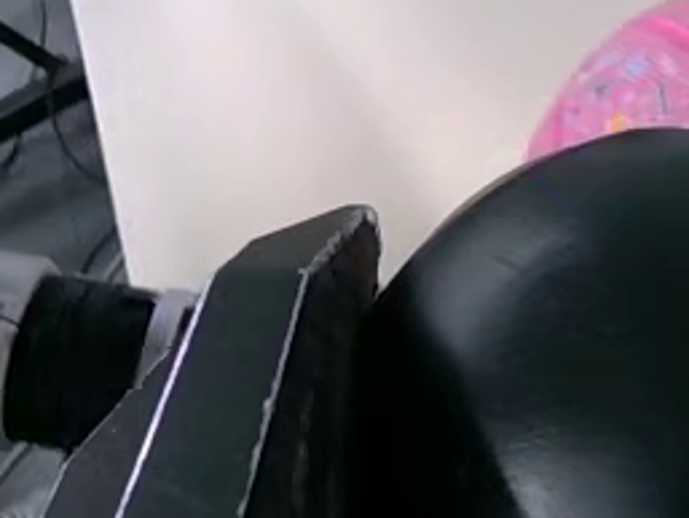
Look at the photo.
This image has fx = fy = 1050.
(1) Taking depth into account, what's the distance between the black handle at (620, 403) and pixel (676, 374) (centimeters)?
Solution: 0.4 centimeters
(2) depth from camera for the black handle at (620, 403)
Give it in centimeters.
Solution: 7.1 centimeters
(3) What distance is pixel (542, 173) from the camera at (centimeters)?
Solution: 8.7 centimeters
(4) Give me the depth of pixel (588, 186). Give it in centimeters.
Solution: 8.3 centimeters
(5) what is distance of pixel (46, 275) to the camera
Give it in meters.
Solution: 0.388 meters
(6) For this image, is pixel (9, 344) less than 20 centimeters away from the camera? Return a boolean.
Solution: false
